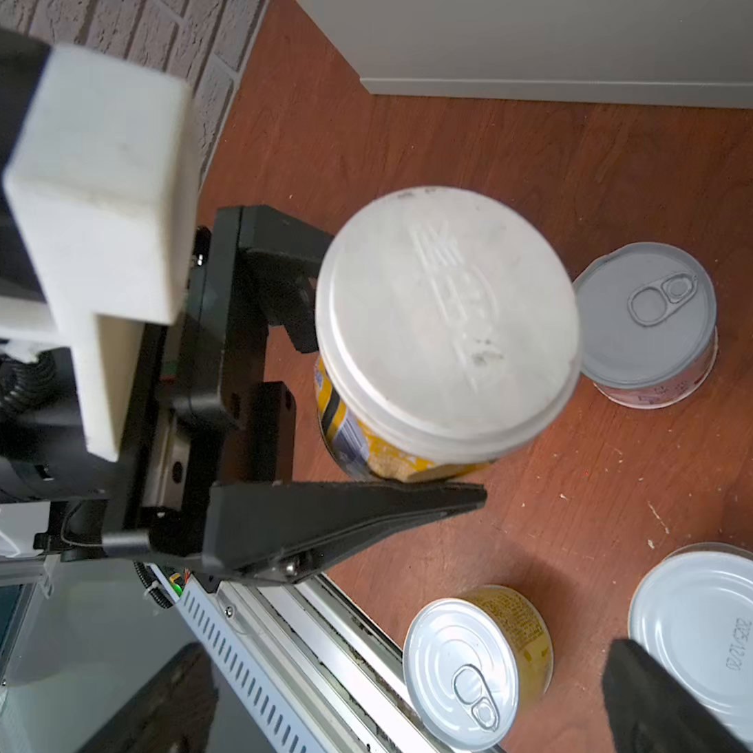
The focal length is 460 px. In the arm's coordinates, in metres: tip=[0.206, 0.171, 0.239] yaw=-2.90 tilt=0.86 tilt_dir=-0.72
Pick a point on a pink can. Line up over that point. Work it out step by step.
Pink can: pixel (648, 305)
Where the gripper would land: (613, 556)
Offset right in the picture ≈ 0.038 m
Offset up in the picture ≈ 0.126 m
Picture right, in the arm's axes = (cos(yaw), sin(yaw)) = (cos(-2.90), sin(-2.90)) = (-0.971, -0.239)
Picture up, in the arm's axes = (-sin(yaw), cos(yaw)) = (0.239, -0.971)
Move = offset right · picture right + offset up · picture up = 0.038 · (-0.971, -0.239) + 0.126 · (0.239, -0.971) = (-0.007, -0.131) m
Goal = tip + move = (0.206, 0.171) + (-0.007, -0.131) = (0.199, 0.040) m
Distance to move = √((-0.007)² + (-0.131)²) = 0.131 m
Already lined up (within 0.02 m)? 0.131 ≥ 0.02, so no
